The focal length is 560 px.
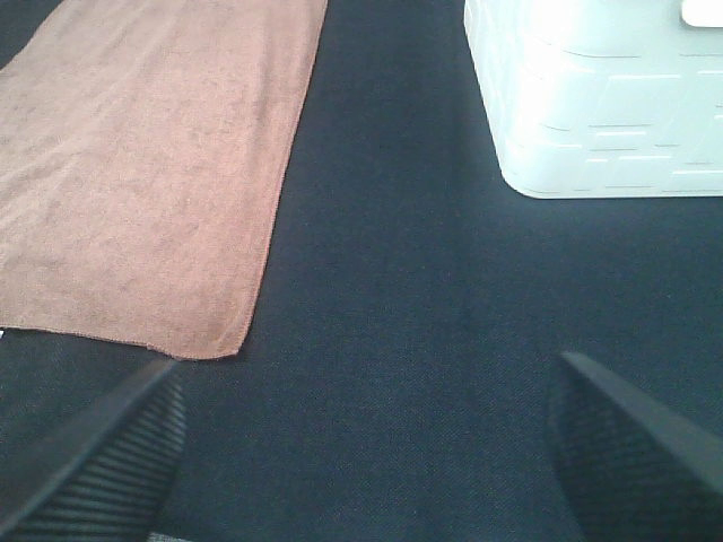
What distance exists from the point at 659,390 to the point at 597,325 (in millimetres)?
55

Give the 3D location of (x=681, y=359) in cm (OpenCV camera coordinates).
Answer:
(21.3, 7.2, 38.0)

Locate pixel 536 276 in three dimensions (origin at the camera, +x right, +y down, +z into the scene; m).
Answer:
(0.130, 0.018, 0.424)

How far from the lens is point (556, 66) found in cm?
37.4

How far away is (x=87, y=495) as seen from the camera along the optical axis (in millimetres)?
82

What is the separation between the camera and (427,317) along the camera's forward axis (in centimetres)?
40.3

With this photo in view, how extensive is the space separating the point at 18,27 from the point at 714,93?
69.1cm

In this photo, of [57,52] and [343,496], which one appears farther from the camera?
[57,52]

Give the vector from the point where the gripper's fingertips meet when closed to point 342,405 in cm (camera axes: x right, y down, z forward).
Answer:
(-1.2, 6.8, 24.4)

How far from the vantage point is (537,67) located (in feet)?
1.27

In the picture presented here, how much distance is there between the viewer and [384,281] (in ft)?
1.39

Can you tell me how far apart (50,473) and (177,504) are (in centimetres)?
28.5

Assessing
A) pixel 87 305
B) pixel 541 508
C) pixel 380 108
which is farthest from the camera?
pixel 380 108

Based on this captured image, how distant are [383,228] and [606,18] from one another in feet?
0.69

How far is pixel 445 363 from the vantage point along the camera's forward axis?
0.38m

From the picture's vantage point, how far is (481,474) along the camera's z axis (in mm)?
337

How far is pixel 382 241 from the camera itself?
44.8cm

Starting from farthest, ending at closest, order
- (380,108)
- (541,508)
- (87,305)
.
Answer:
(380,108) > (87,305) > (541,508)

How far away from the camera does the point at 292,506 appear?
327 millimetres

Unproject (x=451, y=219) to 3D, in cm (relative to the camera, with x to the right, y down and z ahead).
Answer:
(7.3, -2.6, 46.1)

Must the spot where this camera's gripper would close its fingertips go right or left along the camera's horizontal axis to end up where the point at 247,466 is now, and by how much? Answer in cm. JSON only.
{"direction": "left", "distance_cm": 6.8}

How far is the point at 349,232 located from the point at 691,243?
266mm

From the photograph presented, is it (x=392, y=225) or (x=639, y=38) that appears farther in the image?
(x=392, y=225)

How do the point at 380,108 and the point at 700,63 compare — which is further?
the point at 380,108

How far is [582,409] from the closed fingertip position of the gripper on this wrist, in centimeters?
4.3

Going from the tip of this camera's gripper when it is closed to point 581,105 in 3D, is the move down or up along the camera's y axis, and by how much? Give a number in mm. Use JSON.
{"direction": "up", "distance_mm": 132}

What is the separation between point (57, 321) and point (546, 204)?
384 millimetres
